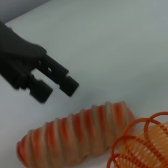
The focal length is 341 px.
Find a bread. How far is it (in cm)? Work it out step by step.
Pixel: (74, 141)
Edge pixels: (19, 158), (134, 117)
Apparent size = √((134 − 19)² + (158 − 117)²) = 122 px
True size ≈ 14.2 cm
Distance = focal length × true size / apparent size = 341 × 14.2 / 122 = 39.7 cm
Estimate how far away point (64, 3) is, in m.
0.870
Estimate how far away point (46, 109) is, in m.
0.509
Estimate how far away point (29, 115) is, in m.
0.512
